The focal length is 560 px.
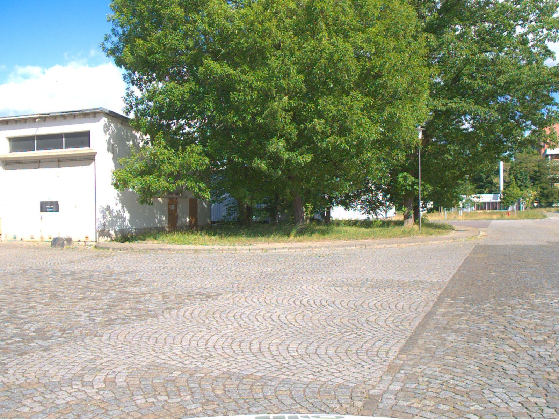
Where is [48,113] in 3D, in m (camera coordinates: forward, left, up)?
(25.42, 10.51, 4.16)

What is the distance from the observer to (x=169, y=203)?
29.5 metres

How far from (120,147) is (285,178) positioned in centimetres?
806

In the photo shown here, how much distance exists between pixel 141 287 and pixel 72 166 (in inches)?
636

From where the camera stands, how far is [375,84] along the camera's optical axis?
70.9 ft

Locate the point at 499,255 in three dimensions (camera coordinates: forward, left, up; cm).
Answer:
(1690, -654, -131)

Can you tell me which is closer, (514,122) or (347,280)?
(347,280)

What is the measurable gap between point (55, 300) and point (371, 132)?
1404cm

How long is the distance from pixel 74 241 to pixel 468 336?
19651 mm

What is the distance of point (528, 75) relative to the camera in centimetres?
3047

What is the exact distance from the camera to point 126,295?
1015cm

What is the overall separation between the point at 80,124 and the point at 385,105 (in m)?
13.4

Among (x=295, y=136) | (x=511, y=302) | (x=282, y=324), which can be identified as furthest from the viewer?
(x=295, y=136)

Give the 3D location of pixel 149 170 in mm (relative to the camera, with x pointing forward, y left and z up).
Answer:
(22469, 5208, 1467)

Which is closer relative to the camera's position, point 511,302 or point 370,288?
point 511,302

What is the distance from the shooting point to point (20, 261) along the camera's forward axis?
18176 mm

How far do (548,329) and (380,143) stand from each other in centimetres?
1782

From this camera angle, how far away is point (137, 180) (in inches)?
881

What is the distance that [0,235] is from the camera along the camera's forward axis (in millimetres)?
27434

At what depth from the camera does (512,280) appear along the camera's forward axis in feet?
37.0

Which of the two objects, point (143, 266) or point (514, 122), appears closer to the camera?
point (143, 266)

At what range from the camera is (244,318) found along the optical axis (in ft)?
25.6

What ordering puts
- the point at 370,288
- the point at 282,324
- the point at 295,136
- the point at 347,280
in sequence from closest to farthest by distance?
the point at 282,324 → the point at 370,288 → the point at 347,280 → the point at 295,136
